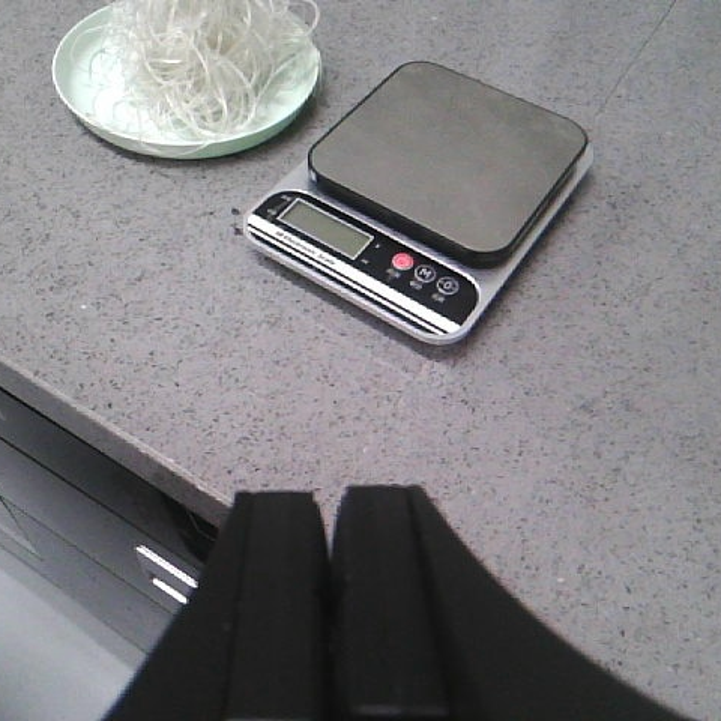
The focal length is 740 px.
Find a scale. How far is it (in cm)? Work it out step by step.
Position in the image: (412, 211)
Edge pixels: (336, 125), (519, 262)
Size in the image = √((519 - 336)² + (262 - 125)²) = 229 px
Actual size ≈ 14.1 cm
Distance from the camera = focal length · actual size / size in the image = 740 · 14.1 / 229 = 45.6 cm
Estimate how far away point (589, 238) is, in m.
0.466
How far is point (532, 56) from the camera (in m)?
0.584
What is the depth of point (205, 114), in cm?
48.4
